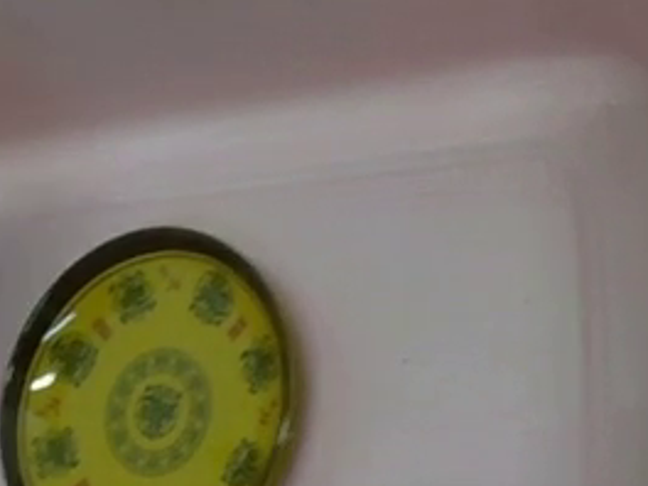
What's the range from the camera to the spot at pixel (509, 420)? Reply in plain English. 35.4 cm or so.
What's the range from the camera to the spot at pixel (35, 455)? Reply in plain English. 43.0 cm or so.
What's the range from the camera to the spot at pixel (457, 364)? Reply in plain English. 37.2 cm or so.
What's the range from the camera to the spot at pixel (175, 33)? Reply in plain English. 41.6 cm or so.
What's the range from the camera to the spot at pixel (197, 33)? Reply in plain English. 41.4 cm or so.
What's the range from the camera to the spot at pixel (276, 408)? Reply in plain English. 38.0 cm or so.
